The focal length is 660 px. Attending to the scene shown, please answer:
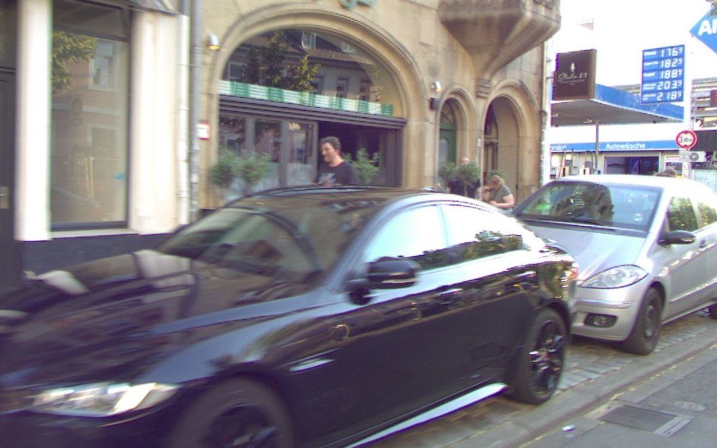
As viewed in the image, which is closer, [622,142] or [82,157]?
[82,157]

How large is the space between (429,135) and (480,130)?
1.75 metres

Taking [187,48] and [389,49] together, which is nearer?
[187,48]

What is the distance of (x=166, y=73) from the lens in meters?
7.44

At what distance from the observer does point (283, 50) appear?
1404 centimetres

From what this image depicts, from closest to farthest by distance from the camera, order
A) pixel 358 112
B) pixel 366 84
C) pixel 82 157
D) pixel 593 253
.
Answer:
1. pixel 593 253
2. pixel 82 157
3. pixel 358 112
4. pixel 366 84

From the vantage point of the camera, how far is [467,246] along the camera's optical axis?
405 centimetres

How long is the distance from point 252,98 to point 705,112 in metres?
38.7

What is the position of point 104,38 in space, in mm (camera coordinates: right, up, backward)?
(-3178, 2250, -7830)

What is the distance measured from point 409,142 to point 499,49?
2.55 m

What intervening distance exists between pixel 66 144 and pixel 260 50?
614 cm

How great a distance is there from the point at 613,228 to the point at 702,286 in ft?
4.20

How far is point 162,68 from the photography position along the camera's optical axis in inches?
291

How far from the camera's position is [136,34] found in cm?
720

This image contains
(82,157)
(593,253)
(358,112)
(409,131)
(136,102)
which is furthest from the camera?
(409,131)

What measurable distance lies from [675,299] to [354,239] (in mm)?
4499

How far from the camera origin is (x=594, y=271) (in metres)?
6.45

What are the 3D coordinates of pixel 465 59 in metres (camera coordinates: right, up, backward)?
(1.90, 2.91, -12.49)

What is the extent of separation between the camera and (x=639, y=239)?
724 cm

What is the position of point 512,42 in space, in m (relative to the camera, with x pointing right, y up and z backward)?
(2.74, 3.20, -12.60)

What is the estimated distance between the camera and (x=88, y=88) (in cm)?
814

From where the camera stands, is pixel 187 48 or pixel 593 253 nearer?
pixel 593 253

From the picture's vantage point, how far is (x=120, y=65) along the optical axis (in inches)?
296
